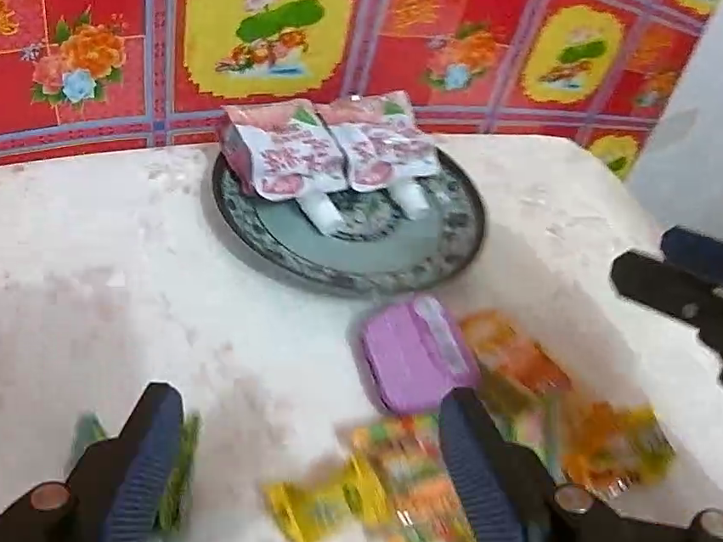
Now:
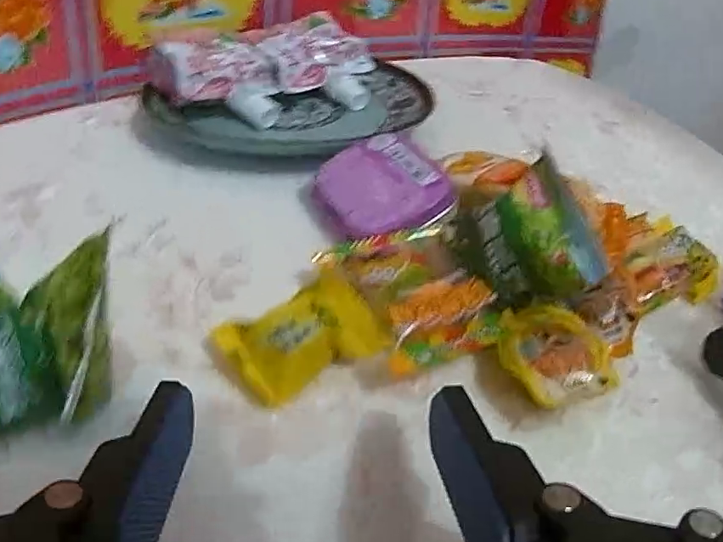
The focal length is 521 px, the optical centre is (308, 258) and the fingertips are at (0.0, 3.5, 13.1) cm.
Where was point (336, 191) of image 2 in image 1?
[378, 355]
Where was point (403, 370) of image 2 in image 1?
out of view
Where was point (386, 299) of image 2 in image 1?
[398, 490]
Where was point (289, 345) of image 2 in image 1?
[323, 519]
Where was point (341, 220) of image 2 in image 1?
[378, 382]
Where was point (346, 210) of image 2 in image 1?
[384, 376]
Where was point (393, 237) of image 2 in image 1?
[418, 420]
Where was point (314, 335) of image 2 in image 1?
[343, 516]
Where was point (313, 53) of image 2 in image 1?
[384, 150]
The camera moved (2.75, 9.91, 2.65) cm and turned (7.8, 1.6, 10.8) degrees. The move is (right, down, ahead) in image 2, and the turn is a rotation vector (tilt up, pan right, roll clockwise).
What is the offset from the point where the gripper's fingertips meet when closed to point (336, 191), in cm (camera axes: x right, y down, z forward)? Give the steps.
In image 1: (378, 355)
Lens distortion: small
Corrected for the turn = (378, 355) rotated by (-7.8, -1.6, -10.8) degrees = (390, 416)
Disparity in y = 416 - 191 = 225 px
Pixels from centre = 416 - 258 = 158 px
Depth = (focal length × move down - pixels from centre × move ahead) / disparity = (521 × 9.91 - 158 × 2.65) / 225 = (5163.11 - 418.7) / 225 = 4744.41 / 225 = 21.1 cm
Right of the camera = (x - centre x) × depth / focal length = (336 - 308) × 21.1 / 521 = 1.1 cm
Down from the camera = (y - centre y) × depth / focal length = (191 - 258) × 21.1 / 521 = -2.7 cm
From the fingertips = (right, down, depth) - fingertips = (1.1, -2.7, 21.1) - (0.0, 3.5, 13.1) = (1.1, -6.2, 8.0) cm
Between the fingers? no
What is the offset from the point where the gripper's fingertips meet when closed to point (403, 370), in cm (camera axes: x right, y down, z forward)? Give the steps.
In image 1: out of view, so can't triangulate
Depth by eye ≈ 14.3 cm
Right of the camera ≈ 2.7 cm
Down from the camera ≈ 3.2 cm
From the fingertips = (right, down, depth) - fingertips = (2.7, 3.2, 14.3) - (0.0, 3.5, 13.1) = (2.7, -0.3, 1.2) cm
Between the fingers? maybe
